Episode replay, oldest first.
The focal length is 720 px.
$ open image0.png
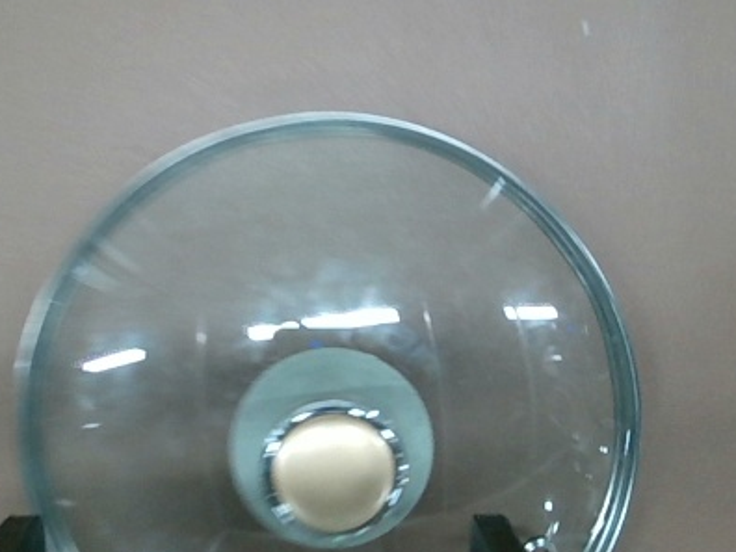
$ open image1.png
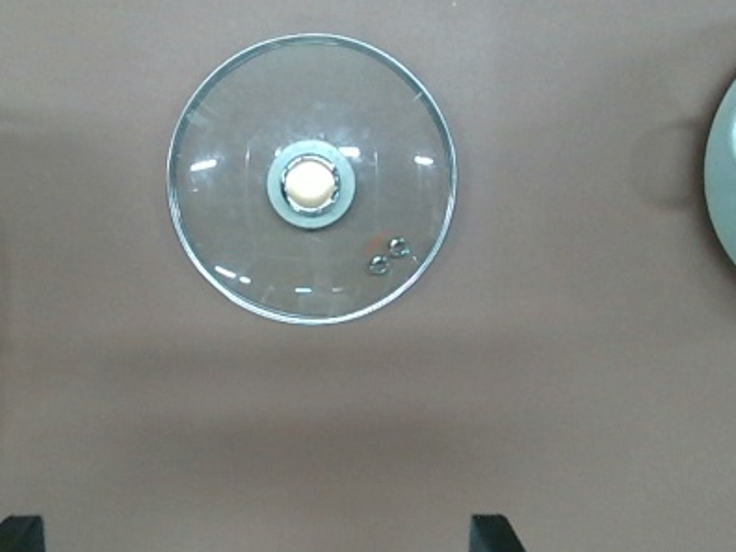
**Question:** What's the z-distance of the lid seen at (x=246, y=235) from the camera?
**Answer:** I'd say 60.0cm.

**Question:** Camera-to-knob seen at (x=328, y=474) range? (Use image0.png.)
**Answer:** That's 22.3cm.

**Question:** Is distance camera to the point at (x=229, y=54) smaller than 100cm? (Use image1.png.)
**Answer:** yes

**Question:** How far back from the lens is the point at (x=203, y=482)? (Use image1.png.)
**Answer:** Approximately 62.6cm.

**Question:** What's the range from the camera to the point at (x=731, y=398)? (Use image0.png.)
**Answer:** I'd say 29.2cm.

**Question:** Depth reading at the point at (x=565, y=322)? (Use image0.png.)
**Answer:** About 28.5cm from the camera.

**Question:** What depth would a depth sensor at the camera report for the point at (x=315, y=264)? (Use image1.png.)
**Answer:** The point at (x=315, y=264) sits about 60.6cm away.

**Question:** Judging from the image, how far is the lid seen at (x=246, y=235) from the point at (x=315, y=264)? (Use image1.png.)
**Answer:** It's about 6.3cm.

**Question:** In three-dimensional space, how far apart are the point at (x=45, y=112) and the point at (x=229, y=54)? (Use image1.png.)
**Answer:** Best guess: 16.2cm.

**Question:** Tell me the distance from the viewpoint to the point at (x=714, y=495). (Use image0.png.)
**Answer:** Estimated at 29.2cm.

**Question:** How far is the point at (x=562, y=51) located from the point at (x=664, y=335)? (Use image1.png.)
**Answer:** approx 25.2cm

